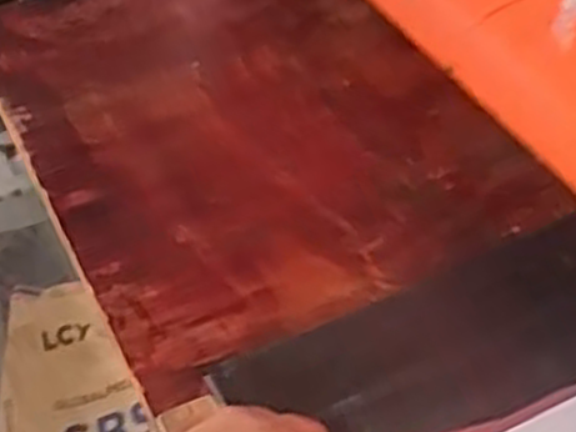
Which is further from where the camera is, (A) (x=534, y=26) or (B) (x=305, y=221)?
(B) (x=305, y=221)

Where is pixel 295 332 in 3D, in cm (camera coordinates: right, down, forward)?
(0.4, 6.8, 58.0)

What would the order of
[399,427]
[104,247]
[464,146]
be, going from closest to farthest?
[399,427], [104,247], [464,146]

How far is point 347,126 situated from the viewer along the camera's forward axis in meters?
0.697

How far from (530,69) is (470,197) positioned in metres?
0.109

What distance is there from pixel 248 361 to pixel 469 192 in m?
0.204

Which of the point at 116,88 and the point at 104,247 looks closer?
the point at 104,247

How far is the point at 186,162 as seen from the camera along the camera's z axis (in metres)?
0.674

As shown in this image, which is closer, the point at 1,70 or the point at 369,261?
the point at 369,261

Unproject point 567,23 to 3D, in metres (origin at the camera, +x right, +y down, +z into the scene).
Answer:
(0.152, -0.107, 0.554)

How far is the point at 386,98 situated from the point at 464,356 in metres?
0.226

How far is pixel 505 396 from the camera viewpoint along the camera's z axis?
552 mm

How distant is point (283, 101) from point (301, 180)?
80mm

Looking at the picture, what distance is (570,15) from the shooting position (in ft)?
1.804

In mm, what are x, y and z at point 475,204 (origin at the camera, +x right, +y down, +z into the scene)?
(121, -8, 657)

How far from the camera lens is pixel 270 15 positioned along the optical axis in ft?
2.573

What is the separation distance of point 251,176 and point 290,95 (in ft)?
0.282

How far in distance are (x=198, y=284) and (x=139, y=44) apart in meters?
0.252

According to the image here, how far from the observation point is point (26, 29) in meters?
0.769

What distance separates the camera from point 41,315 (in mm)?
1602

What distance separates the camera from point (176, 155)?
2.230 feet

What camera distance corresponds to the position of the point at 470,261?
0.629m

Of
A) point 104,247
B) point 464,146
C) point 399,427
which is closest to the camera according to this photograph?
point 399,427
